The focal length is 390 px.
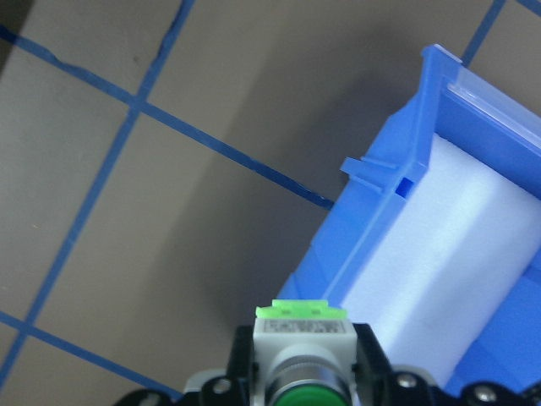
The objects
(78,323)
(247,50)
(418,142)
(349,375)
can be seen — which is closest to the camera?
(349,375)

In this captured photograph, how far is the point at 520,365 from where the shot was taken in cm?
33.3

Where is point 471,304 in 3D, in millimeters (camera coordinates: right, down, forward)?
(191, 98, 378)

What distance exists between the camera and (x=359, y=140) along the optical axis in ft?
1.161

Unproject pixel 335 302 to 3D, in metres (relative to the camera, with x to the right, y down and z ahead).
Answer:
(0.036, 0.058, 0.228)

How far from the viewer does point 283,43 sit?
1.101 feet

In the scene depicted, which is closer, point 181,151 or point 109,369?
point 181,151

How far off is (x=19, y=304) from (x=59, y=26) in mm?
253

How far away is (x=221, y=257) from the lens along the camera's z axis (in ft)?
1.204

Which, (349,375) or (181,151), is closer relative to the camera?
(349,375)

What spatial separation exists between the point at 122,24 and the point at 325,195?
22.7 centimetres

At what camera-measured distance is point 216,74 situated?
338mm

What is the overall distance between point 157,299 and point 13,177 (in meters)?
0.168

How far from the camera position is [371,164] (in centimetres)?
30.0

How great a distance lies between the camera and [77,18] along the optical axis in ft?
1.062

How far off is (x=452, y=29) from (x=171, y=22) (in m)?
0.243

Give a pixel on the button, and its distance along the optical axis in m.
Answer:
(299, 346), 0.144 m

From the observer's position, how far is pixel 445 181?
1.165 feet
